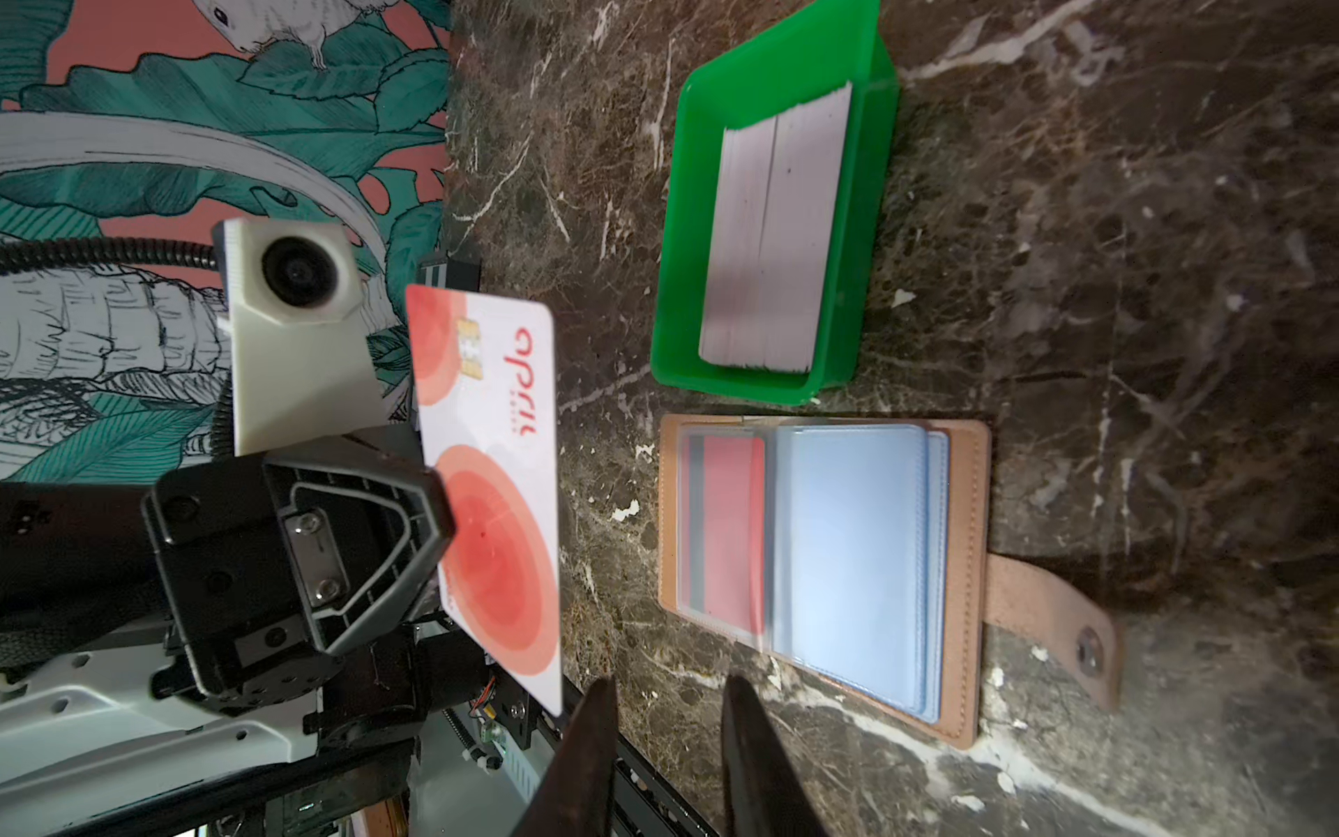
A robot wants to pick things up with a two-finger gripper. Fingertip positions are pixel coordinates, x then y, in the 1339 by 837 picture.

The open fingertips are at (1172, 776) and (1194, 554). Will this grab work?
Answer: No

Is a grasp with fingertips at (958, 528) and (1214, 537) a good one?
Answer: No

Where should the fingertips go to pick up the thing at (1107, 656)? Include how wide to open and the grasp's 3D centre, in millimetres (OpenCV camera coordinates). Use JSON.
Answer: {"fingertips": [[970, 616], [1236, 651]], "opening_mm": 57, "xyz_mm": [121, 54, 134]}

